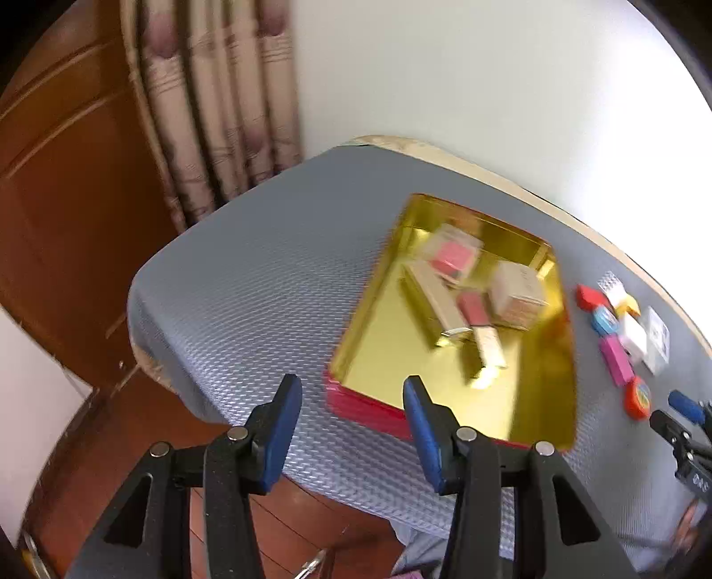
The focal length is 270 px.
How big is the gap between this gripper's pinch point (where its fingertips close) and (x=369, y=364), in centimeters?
8.4

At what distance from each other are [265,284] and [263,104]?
1.935 feet

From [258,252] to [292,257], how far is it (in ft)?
0.137

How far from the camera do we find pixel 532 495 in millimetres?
49

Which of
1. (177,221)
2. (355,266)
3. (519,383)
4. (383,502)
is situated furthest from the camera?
(177,221)

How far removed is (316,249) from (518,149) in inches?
18.84

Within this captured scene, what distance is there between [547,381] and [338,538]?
25.62 inches

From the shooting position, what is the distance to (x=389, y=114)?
521mm

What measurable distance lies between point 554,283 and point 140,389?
1.127m

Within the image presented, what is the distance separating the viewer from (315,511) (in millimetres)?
559

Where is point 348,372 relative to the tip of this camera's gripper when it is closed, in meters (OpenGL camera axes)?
(-0.003, -0.016, -0.076)

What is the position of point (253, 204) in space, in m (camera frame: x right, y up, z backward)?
(-0.139, 0.144, -0.351)

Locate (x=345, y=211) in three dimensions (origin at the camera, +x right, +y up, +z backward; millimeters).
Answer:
(-9, 124, -342)

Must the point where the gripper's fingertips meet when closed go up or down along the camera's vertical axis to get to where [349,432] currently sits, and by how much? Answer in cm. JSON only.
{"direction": "down", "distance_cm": 5.3}

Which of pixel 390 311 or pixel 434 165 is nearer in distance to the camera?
pixel 390 311

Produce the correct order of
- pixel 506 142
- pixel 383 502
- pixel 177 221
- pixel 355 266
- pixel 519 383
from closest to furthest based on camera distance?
pixel 383 502
pixel 519 383
pixel 355 266
pixel 506 142
pixel 177 221

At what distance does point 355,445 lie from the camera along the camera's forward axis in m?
0.171

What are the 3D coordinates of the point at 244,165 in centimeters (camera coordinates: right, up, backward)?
(-29.7, 38.5, -63.8)

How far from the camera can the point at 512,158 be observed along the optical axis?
1.451 ft

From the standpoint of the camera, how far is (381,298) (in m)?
0.252

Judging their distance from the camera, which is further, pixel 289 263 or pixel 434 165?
pixel 434 165

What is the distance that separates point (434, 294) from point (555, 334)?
4.86 inches

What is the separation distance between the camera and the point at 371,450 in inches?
6.66

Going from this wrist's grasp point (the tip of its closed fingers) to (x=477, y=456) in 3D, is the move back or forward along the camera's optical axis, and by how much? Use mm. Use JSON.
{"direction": "back", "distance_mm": 68}

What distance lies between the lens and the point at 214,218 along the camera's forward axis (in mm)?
333

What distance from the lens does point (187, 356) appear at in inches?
8.54

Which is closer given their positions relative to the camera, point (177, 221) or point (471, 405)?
point (471, 405)
